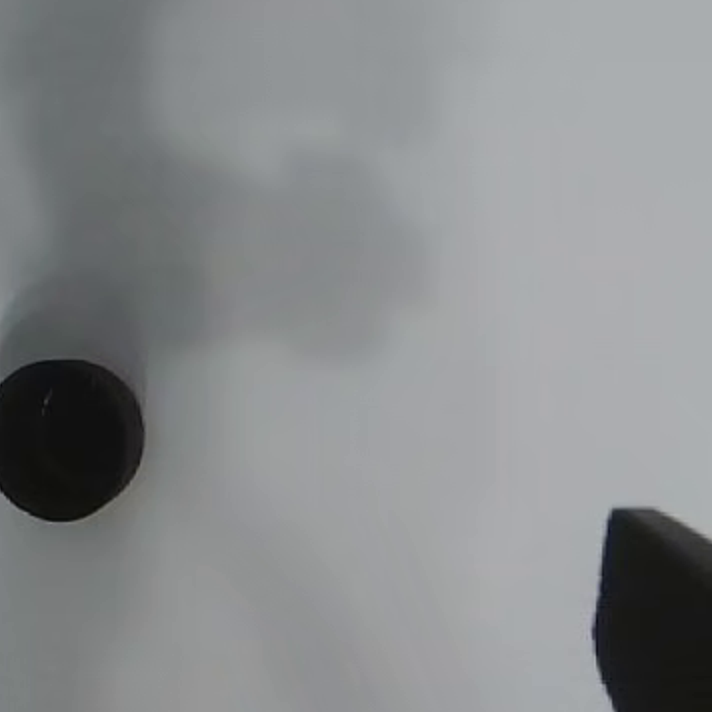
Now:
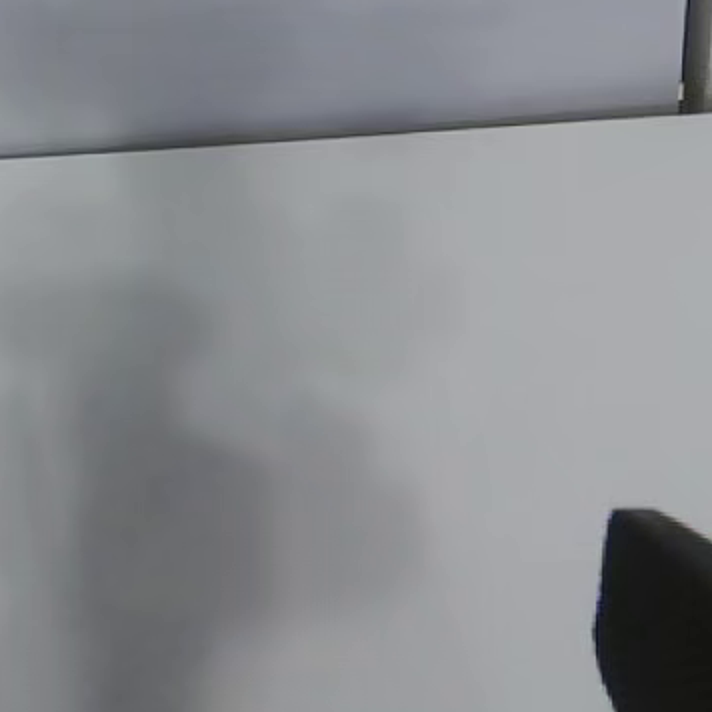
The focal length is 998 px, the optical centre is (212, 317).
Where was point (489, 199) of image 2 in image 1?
out of view
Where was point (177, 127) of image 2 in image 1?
out of view
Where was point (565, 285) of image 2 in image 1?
out of view
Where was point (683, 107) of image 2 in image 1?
out of view
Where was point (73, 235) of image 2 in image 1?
out of view
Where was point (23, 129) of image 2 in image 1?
out of view
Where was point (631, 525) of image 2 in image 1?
on the gripper
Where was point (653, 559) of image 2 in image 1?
on the gripper
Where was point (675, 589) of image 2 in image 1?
on the gripper
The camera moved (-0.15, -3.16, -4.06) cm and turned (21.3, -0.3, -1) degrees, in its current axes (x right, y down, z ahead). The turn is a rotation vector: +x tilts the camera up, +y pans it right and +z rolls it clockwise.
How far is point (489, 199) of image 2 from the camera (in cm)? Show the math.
Match in image 1: out of view, so can't triangulate
Depth by eye ≈ 44.9 cm
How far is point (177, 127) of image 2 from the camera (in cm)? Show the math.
Match in image 1: out of view, so can't triangulate
Depth by eye ≈ 53.0 cm
